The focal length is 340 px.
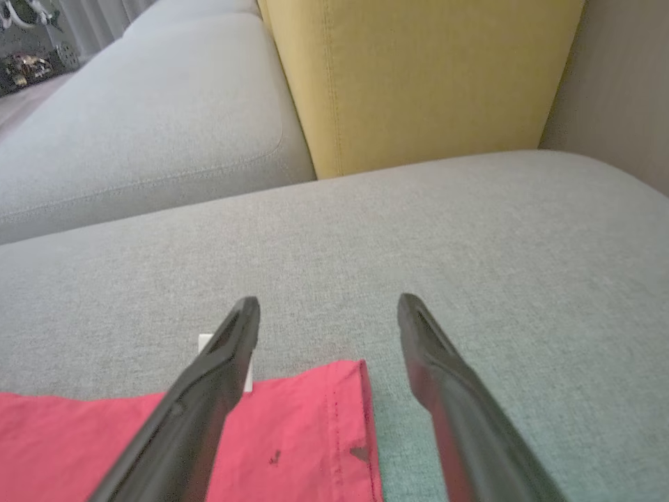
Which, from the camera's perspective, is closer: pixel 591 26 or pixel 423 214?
pixel 423 214

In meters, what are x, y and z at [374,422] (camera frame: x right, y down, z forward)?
(0.019, 0.081, 0.156)

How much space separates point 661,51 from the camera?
333mm

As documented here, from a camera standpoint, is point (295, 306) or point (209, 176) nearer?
point (295, 306)

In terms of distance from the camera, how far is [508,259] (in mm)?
236

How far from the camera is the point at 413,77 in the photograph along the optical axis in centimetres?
38.6

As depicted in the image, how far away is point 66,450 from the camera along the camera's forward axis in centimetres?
14.9

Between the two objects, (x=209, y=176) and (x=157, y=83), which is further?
(x=157, y=83)

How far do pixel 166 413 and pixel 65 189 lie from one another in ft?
1.74

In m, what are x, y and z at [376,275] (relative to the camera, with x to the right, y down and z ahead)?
(0.028, 0.016, 0.232)

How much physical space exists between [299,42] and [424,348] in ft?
1.39

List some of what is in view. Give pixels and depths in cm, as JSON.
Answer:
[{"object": "yellow cushion", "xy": [420, 77], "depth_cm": 38.7}]

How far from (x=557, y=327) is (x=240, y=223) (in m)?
0.24

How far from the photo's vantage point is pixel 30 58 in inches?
95.25

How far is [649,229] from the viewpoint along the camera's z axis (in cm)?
25.7

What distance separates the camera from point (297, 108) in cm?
58.4

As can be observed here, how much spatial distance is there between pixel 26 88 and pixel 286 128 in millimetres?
3043

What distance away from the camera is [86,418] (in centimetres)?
16.2
